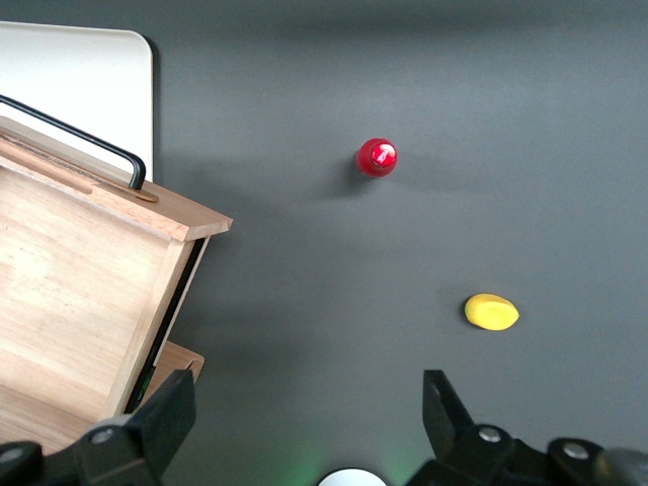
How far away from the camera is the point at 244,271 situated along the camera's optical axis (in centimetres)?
66.5

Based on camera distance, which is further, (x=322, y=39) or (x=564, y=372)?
(x=564, y=372)

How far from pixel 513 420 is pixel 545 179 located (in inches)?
17.13

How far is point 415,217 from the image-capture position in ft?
2.124

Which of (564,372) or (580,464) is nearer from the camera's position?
(580,464)

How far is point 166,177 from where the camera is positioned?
639 millimetres

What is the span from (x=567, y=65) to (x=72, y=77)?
78.1 centimetres

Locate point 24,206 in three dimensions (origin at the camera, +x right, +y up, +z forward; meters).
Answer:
(-0.335, 0.041, 0.426)

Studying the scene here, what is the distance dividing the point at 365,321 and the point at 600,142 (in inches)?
19.10

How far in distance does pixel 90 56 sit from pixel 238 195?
1.032 ft

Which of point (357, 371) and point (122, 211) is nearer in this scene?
point (122, 211)

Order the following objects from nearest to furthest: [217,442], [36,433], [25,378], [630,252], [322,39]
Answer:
[36,433]
[25,378]
[322,39]
[630,252]
[217,442]

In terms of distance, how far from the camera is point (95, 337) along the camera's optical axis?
446mm

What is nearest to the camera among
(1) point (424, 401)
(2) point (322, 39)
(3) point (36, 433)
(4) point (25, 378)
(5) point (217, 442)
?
(1) point (424, 401)

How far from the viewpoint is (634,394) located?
2.286ft

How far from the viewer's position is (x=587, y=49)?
602 millimetres

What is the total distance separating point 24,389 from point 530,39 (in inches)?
33.23

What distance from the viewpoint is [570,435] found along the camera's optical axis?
711mm

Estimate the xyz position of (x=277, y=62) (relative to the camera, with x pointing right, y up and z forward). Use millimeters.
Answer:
(-79, 284, 609)

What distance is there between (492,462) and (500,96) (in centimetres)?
64.5

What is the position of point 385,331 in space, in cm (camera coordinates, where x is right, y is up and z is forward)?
(9.9, -15.4, 68.0)

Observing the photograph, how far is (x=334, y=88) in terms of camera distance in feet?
2.017

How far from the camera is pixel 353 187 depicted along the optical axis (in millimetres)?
640
